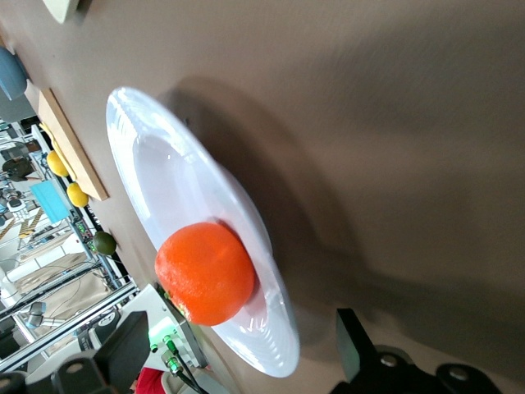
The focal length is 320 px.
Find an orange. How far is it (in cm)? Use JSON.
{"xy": [205, 270], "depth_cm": 19.9}
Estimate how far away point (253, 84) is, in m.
0.145
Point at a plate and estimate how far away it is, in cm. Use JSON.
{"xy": [177, 188], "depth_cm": 26.9}
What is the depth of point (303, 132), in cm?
13.5
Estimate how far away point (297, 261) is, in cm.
19.1
